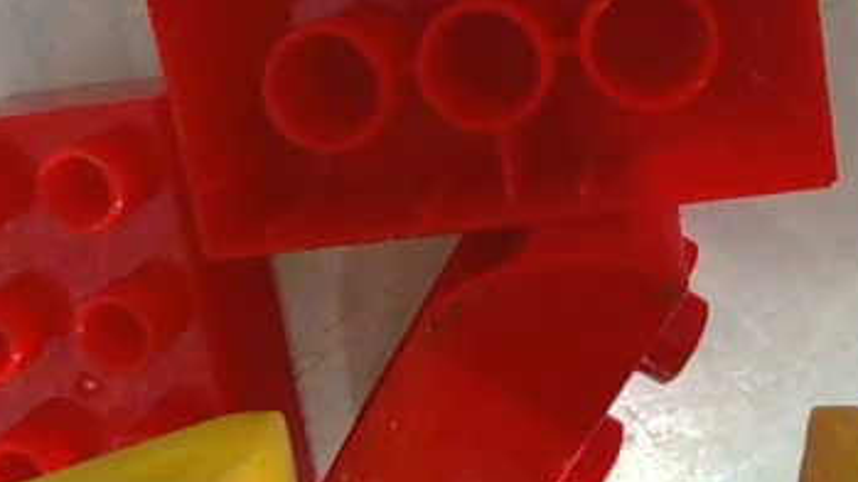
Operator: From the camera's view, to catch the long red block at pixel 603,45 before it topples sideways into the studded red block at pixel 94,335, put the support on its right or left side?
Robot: Left.
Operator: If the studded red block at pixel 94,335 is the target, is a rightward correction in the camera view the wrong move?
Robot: Yes.
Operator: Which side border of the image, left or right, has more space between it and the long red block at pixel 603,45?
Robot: Left.
